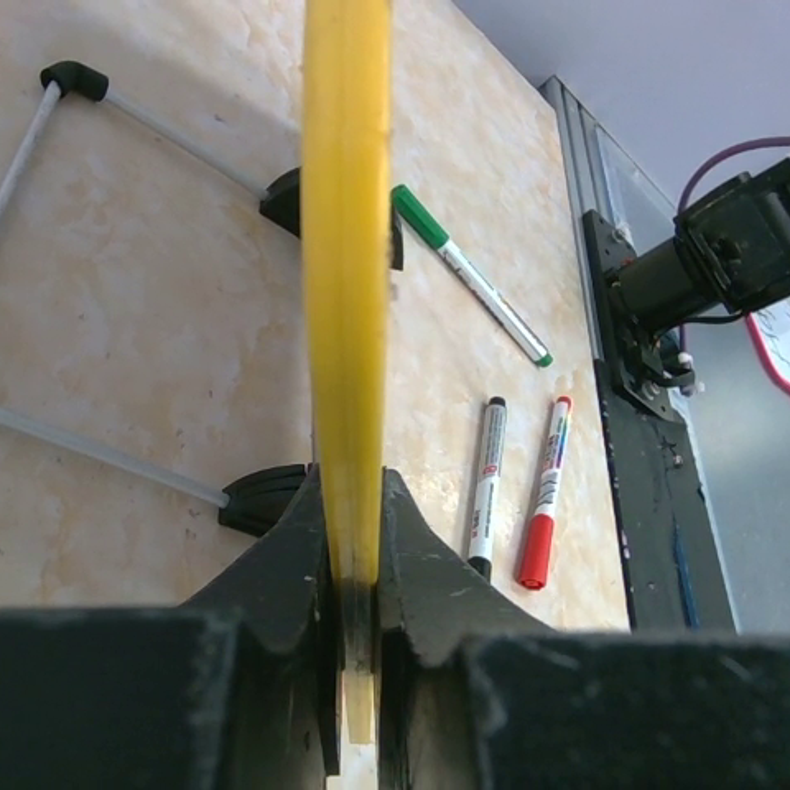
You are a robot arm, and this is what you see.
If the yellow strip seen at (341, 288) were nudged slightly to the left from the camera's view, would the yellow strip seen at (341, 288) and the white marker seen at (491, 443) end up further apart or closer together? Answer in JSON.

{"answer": "further apart"}

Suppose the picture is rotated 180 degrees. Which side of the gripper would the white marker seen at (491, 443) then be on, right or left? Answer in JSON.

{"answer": "left"}

